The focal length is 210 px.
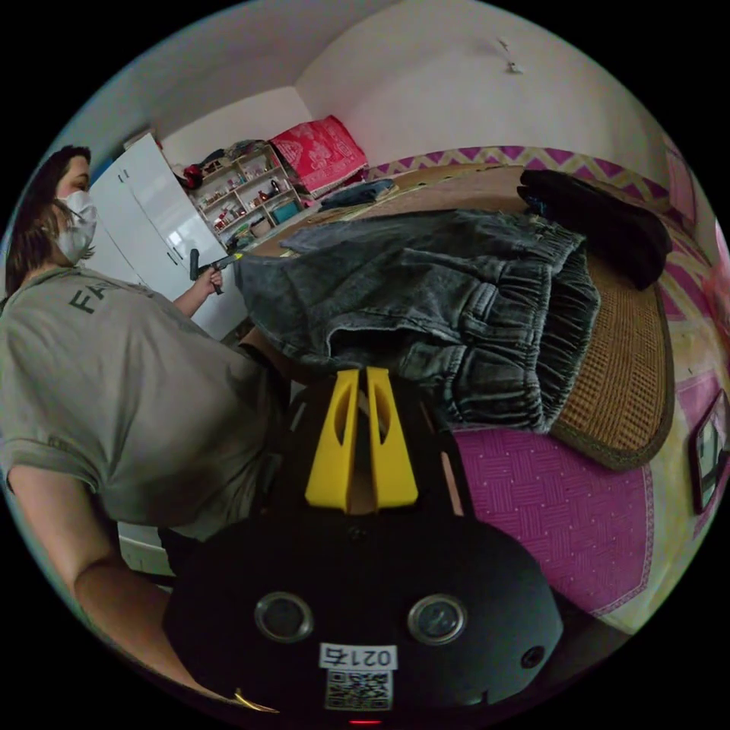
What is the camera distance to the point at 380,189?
79.4cm

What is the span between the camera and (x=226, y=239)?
2106mm

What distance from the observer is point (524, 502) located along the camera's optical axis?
0.120 meters

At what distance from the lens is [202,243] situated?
1.690 meters

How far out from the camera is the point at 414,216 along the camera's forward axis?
0.476 metres

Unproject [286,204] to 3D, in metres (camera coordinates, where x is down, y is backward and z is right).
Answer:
(-2.217, -2.254, -1.083)

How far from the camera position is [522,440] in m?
0.149

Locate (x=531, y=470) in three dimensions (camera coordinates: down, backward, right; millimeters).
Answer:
(78, -132, 131)

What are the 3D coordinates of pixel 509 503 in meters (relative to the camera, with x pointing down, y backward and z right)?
(0.099, -0.125, 0.108)

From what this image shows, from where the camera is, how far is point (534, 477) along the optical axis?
0.419ft

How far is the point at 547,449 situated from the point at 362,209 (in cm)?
102.3

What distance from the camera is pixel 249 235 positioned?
2.182m

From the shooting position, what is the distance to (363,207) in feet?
2.586
